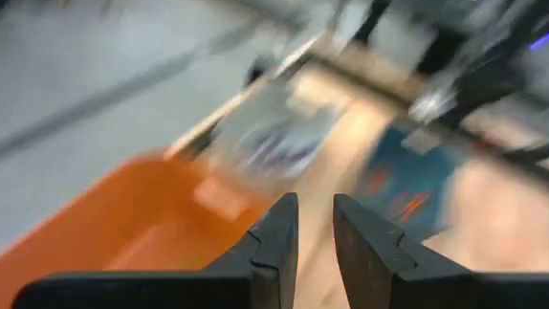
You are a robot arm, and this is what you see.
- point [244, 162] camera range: 47.4 cm
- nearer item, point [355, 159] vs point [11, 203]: Point [355, 159]
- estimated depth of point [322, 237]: 42.4 cm
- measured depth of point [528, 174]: 60.8 cm
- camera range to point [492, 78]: 57.7 cm
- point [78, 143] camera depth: 144.2 cm
